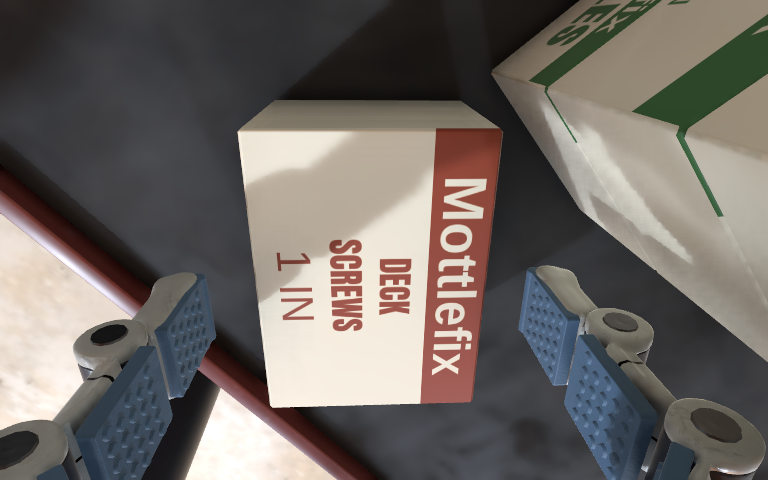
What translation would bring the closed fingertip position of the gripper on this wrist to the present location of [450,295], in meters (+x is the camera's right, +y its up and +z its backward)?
(0.025, 0.004, -0.005)

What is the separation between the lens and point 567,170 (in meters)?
0.161

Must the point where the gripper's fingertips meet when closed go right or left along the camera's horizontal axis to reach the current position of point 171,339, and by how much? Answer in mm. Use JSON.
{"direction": "left", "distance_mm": 48}

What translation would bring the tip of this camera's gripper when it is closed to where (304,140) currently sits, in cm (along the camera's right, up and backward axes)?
(-1.6, 4.7, 1.7)

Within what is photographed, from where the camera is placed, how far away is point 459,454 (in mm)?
249

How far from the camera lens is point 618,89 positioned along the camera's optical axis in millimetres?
91

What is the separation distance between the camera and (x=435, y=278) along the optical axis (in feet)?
0.460

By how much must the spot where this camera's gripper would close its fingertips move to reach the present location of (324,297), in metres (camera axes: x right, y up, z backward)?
(-0.014, 0.003, -0.003)

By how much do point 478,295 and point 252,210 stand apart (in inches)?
2.83

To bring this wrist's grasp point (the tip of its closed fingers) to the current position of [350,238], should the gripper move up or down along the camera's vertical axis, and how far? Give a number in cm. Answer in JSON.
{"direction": "up", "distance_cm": 2.1}

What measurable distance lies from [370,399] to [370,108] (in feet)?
0.321

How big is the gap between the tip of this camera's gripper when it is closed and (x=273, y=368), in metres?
0.040

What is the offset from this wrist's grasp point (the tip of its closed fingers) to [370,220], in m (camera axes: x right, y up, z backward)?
(0.000, 0.027, 0.007)

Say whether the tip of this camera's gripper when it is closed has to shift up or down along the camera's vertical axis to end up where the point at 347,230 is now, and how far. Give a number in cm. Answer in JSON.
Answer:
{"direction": "up", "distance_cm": 2.4}

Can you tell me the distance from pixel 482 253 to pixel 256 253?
0.066 m

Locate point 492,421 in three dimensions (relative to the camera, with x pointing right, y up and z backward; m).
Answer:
(0.056, -0.094, -0.240)

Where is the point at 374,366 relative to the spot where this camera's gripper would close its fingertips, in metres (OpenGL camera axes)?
(0.001, -0.021, -0.015)

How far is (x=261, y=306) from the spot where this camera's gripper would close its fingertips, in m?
0.033

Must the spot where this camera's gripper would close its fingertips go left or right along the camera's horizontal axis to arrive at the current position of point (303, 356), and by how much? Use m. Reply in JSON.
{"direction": "left", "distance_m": 0.022}

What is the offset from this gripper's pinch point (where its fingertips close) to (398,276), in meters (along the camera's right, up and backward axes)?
(0.009, 0.010, -0.001)
